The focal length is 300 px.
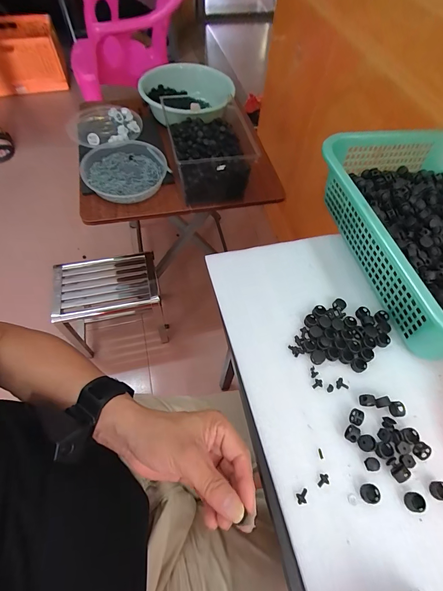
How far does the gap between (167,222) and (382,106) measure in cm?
111.4

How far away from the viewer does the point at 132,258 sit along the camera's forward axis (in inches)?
40.71

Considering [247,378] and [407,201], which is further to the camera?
[407,201]

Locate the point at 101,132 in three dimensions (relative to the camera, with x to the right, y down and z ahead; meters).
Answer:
(-0.403, -0.548, 1.020)

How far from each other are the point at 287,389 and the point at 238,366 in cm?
6.5

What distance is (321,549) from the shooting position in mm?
289

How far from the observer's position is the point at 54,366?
13.99 inches

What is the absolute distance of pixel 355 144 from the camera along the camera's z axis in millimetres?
516

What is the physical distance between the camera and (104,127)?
102.7cm

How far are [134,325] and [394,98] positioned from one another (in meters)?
1.464

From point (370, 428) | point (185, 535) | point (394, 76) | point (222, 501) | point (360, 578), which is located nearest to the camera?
point (222, 501)

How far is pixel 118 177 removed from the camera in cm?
88.4

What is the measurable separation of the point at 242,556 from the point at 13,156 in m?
2.342

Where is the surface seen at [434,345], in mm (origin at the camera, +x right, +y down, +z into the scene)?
(263, 62, 374)

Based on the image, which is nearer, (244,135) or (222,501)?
(222,501)

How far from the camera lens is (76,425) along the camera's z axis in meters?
0.288

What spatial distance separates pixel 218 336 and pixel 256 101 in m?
1.411

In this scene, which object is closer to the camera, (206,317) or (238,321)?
(238,321)

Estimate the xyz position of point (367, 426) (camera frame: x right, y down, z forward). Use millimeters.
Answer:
(163, 147, 339)

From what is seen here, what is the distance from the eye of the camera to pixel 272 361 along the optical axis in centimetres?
38.3

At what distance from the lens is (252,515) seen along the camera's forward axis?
25.4 cm

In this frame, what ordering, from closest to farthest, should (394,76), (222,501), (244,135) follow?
(222,501) < (244,135) < (394,76)

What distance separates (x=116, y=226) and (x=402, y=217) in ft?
6.243
